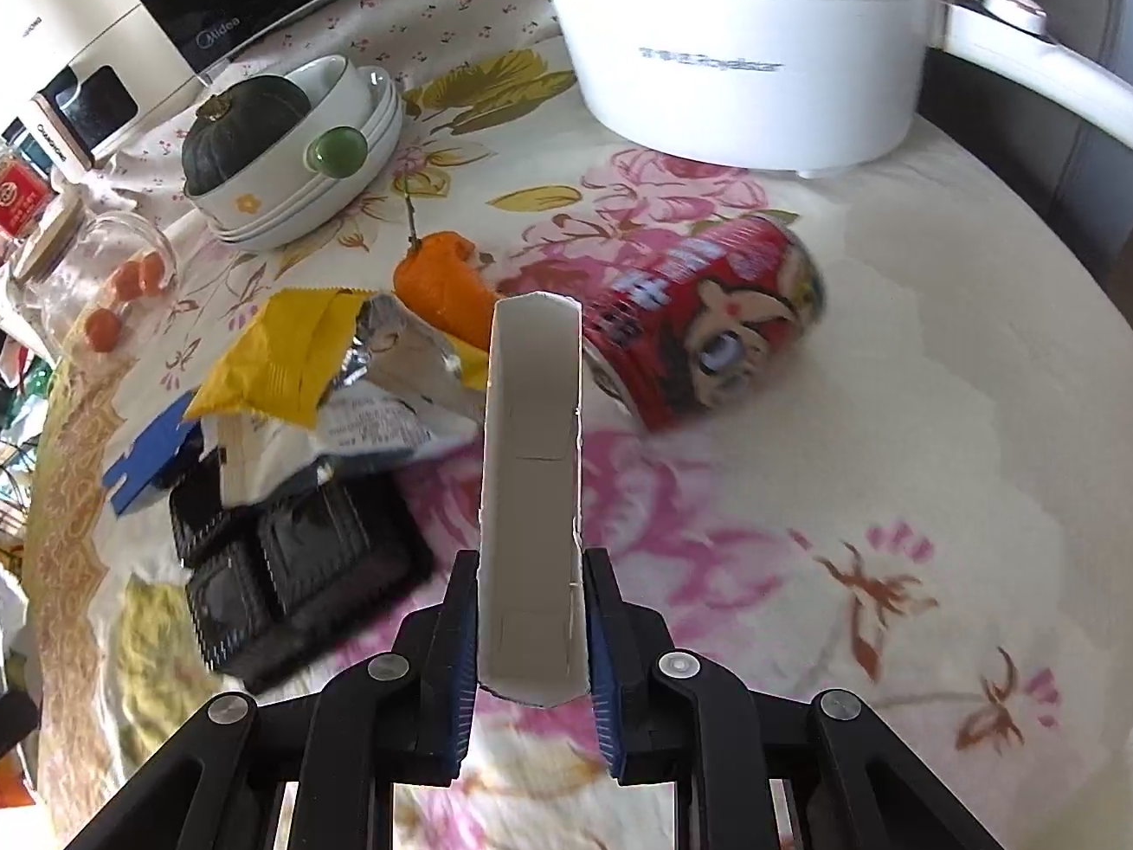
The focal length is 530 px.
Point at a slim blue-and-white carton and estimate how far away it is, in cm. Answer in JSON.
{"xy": [535, 479], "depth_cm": 10.8}
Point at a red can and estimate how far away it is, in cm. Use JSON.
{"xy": [703, 331], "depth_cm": 16.1}
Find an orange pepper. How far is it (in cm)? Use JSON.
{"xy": [444, 282], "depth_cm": 22.5}
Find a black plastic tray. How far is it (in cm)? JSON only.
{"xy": [287, 568], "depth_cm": 17.8}
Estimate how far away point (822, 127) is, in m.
0.196
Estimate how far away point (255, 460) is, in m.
0.181
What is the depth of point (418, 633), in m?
0.088
